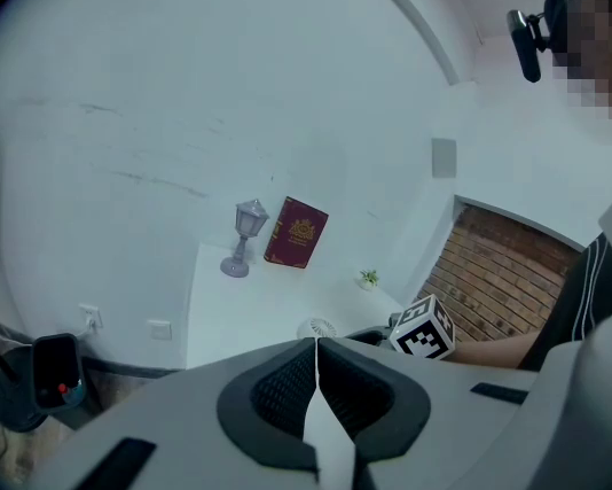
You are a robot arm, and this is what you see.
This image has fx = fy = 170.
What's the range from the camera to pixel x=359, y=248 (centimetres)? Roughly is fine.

79

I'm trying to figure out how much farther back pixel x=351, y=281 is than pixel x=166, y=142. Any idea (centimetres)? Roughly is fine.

39

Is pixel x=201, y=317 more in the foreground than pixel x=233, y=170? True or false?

true

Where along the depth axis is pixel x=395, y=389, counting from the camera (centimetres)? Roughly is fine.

4

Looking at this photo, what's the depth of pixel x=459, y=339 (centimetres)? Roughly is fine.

70

